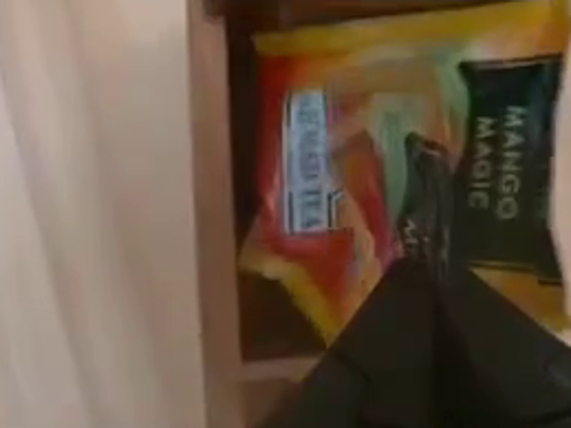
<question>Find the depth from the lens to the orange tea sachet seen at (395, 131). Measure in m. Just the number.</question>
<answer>0.142</answer>
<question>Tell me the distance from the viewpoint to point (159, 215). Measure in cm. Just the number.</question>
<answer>19.7</answer>
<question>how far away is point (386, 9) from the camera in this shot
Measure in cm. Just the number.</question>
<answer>14.0</answer>
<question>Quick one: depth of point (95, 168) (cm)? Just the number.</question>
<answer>19.5</answer>
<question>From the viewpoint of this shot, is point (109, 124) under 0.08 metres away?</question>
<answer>no</answer>
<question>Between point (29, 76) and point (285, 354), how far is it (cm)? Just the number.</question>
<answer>10.1</answer>
